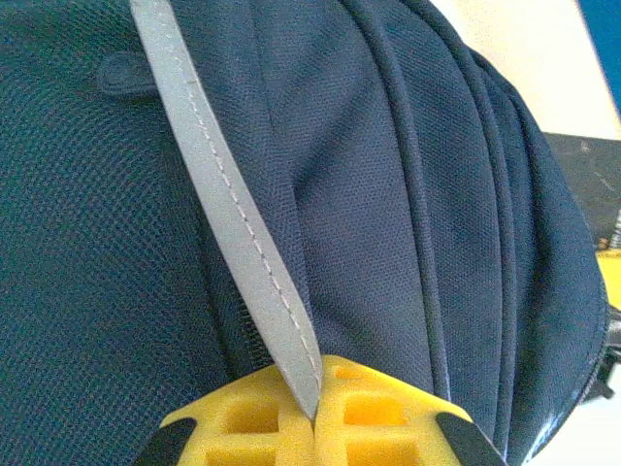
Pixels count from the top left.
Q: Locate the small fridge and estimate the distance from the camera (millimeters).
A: I can't spot any small fridge.
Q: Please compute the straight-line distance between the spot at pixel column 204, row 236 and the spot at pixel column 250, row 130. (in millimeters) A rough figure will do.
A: 25 millimeters
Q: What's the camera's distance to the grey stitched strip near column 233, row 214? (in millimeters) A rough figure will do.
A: 67 millimeters
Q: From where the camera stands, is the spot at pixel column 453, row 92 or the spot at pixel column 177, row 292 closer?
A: the spot at pixel column 177, row 292
